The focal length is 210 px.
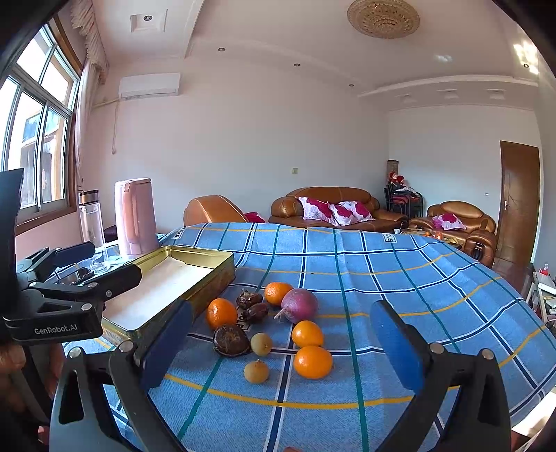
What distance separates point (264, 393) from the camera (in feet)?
0.569

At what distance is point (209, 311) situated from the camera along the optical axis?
0.265 m

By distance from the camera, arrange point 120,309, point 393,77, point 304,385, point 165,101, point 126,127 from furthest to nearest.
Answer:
point 393,77, point 165,101, point 126,127, point 120,309, point 304,385

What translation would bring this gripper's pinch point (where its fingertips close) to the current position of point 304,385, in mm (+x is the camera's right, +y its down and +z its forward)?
(24, 115, 54)

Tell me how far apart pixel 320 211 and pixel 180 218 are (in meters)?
1.765

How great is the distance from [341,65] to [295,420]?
3746 mm

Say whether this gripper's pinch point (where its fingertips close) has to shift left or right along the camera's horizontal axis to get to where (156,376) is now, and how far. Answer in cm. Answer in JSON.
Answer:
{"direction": "left", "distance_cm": 4.9}

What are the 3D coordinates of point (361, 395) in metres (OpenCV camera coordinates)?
(0.081, 0.156, 0.159)

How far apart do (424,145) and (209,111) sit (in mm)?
3954

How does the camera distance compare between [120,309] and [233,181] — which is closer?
[120,309]

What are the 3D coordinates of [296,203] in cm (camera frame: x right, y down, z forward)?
(21.2, -47.8, 279.9)

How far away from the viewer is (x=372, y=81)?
2717 mm

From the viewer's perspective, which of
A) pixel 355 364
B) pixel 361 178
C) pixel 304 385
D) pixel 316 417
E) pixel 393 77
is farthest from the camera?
pixel 361 178

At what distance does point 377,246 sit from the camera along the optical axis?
0.510 metres

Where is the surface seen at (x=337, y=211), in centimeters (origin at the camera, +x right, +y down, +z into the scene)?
(75.4, -37.4, 275.9)

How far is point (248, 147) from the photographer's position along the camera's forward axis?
2675 mm

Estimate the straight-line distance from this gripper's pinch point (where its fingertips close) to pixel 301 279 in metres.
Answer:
0.306

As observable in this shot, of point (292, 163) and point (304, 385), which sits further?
point (292, 163)

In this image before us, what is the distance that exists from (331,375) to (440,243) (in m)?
0.477

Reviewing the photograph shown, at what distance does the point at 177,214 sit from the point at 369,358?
2.676 metres

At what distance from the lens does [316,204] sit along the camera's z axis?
106.06 inches

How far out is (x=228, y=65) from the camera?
2150mm

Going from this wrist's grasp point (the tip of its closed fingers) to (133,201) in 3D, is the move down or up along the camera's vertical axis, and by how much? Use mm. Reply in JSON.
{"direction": "up", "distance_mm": 139}

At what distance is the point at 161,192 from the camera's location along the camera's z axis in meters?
2.280

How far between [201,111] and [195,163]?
704 millimetres

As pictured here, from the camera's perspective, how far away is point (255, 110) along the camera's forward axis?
255.6 centimetres

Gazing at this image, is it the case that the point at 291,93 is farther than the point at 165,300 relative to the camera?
Yes
